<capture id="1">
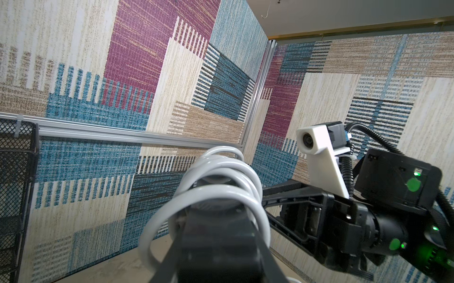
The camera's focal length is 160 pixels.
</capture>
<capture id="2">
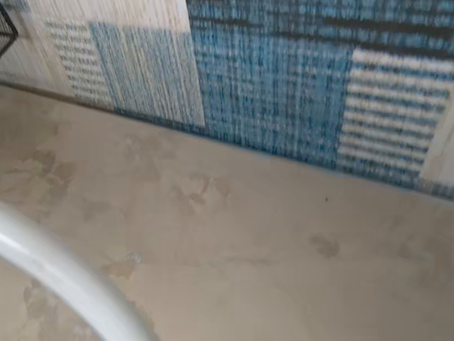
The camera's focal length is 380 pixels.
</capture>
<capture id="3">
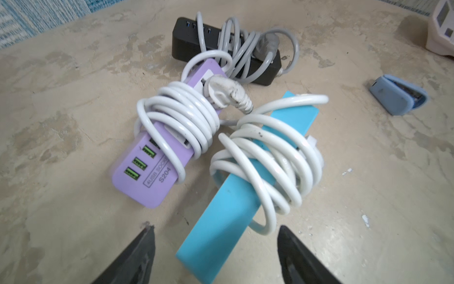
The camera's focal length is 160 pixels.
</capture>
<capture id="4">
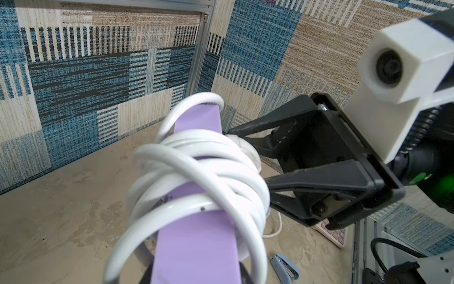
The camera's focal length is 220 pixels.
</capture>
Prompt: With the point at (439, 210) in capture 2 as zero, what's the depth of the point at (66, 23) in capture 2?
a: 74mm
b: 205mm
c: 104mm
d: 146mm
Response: a

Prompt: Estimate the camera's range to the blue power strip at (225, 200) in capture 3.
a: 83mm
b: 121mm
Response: b

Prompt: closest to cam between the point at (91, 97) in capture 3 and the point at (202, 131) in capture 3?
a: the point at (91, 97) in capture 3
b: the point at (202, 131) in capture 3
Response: b

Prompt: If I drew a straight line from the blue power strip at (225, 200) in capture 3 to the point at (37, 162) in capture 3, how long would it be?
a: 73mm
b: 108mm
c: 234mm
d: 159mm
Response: c

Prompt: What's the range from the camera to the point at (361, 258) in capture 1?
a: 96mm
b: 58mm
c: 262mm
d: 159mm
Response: d

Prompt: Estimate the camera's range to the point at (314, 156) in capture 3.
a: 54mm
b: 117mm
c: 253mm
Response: b

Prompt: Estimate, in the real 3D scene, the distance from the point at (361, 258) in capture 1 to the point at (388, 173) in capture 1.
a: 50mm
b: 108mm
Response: b

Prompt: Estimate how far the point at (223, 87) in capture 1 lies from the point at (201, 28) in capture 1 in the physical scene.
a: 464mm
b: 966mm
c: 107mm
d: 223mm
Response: d

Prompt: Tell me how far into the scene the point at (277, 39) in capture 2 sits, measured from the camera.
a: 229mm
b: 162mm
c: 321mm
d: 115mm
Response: c

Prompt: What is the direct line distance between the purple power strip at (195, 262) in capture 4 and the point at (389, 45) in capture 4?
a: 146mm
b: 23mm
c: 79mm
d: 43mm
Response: a

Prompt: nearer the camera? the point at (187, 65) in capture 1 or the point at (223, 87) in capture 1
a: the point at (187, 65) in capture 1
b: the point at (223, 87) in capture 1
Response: a

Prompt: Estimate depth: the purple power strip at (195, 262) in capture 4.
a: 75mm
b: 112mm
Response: a

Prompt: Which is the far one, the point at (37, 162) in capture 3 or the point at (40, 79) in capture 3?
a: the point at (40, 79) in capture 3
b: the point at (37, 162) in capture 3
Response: a

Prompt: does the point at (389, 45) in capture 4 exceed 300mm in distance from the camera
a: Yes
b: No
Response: b

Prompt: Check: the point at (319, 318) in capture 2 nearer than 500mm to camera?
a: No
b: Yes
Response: b

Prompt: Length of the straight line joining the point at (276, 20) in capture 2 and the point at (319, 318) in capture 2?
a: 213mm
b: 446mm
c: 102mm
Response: a

